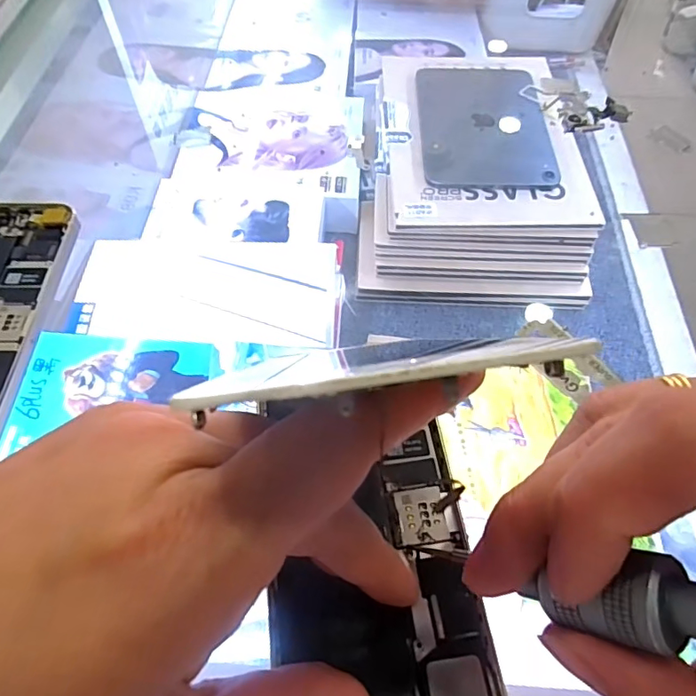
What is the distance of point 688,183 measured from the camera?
72.99 inches

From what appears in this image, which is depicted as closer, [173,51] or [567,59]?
[173,51]

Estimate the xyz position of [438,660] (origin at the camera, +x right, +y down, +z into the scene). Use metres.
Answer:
(0.024, 0.083, 0.136)

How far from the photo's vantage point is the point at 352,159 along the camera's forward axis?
0.577 metres

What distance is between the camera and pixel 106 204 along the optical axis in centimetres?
50.5

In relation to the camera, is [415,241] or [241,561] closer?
[241,561]

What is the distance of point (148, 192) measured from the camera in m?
0.529

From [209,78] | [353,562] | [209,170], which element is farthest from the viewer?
[209,78]

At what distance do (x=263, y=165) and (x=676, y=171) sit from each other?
1.902m

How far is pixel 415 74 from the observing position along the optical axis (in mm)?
599

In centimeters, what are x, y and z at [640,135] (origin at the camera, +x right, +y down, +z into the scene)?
(114.4, -83.2, 201.6)

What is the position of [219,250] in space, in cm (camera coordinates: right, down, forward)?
(-12.1, -9.2, 48.5)

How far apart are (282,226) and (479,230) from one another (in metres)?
0.192

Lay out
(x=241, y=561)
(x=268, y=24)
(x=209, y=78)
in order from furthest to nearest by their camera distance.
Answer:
(x=268, y=24), (x=209, y=78), (x=241, y=561)

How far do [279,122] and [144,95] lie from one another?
17.2 cm

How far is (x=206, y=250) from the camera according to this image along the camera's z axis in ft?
1.585

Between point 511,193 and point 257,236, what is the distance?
25.1cm

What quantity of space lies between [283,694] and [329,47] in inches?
30.17

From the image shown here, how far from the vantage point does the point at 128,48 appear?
26.08 inches

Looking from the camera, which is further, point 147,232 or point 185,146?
point 185,146

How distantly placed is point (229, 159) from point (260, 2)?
357mm

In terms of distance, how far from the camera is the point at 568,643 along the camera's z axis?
0.102 meters

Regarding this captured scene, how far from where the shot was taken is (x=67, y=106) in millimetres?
623
